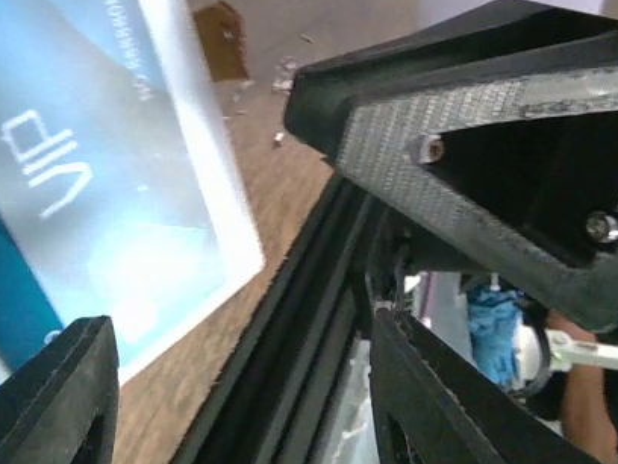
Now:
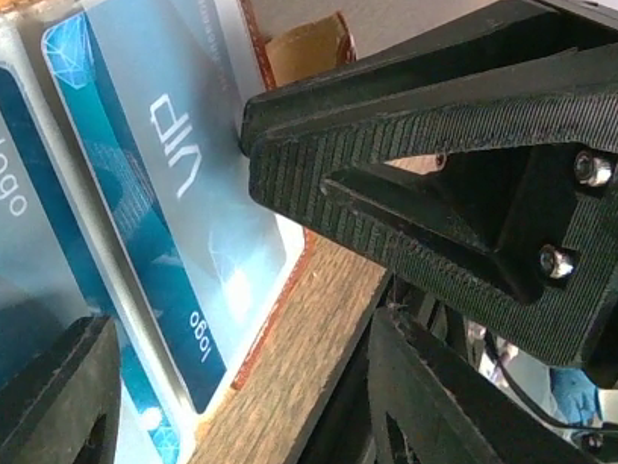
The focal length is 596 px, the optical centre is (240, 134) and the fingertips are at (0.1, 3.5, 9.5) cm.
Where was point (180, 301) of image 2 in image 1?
[36, 322]
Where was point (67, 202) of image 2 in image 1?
out of view
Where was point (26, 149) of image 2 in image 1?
out of view
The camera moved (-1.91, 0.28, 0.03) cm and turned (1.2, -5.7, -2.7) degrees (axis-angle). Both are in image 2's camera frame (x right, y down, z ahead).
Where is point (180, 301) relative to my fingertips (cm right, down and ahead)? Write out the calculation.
Same point in image 1: (36, 322)
Lens distortion: small
With the camera's turn undone = (36, 322) rotated by (-1.2, 5.7, 2.7) degrees = (91, 322)
Shift in x = 91 − 180 = -89 px
Pixels from centre = 91 − 240 = -149 px
Depth = (focal length × move right − pixels from centre × move ahead) / shift = (596 × (-1.91) − (-149) × 0.03) / (-89) = (-1138.36 − (-4.47)) / (-89) = -1133.89 / (-89) = 12.7 cm
Right of the camera = (x − centre x) × depth / focal length = (180 − 240) × 12.7 / 596 = -1.3 cm
Down from the camera = (y − centre y) × depth / focal length = (301 − 134) × 12.7 / 596 = 3.6 cm
Offset = (right, down, depth) − fingertips = (-1.3, 3.6, 12.7) − (0.1, 3.5, 9.5) = (-1.4, 0.1, 3.2) cm
Would closing now pinch that exact spot? no
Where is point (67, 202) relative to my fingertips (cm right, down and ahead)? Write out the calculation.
Same point in image 1: out of view, so can't triangulate
Depth ≈ 9.3 cm
Right of the camera = (x − centre x) × depth / focal length = (67 − 240) × 9.3 / 596 = -2.7 cm
Down from the camera = (y − centre y) × depth / focal length = (202 − 134) × 9.3 / 596 = 1.1 cm
Offset = (right, down, depth) − fingertips = (-2.7, 1.1, 9.3) − (0.1, 3.5, 9.5) = (-2.8, -2.4, -0.2) cm
Would closing now pinch that exact spot? no
